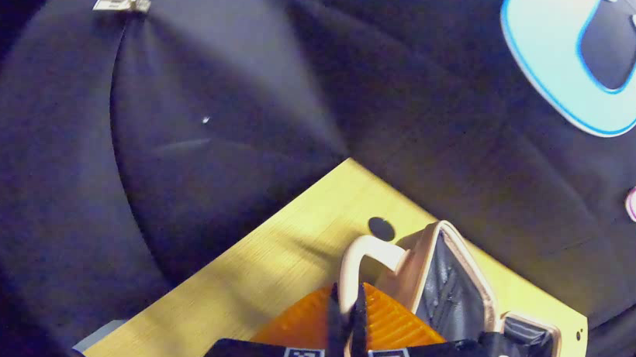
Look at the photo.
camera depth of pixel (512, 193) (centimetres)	34.8
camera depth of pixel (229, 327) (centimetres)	19.9
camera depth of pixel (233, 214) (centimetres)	53.8
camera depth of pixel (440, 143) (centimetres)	38.9
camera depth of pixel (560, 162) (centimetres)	25.2
